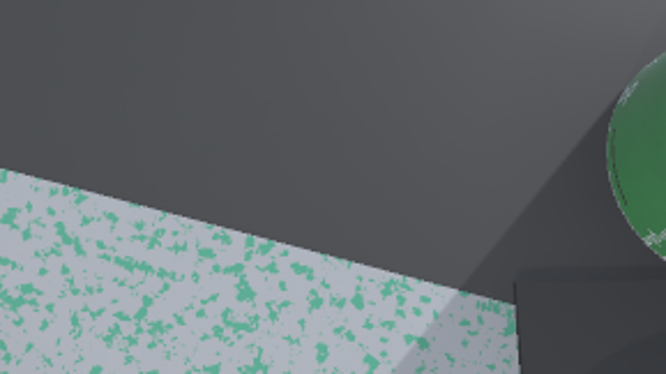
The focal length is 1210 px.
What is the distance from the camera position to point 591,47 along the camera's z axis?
0.382 metres

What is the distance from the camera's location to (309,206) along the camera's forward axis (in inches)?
14.03

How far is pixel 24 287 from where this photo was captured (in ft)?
1.104

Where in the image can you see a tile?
(604, 368)

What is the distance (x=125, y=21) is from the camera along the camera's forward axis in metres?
0.359

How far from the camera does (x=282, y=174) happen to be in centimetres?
35.7

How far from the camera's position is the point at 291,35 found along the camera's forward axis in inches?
14.44

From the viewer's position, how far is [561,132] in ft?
1.229

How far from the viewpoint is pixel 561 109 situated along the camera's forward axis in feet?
1.234
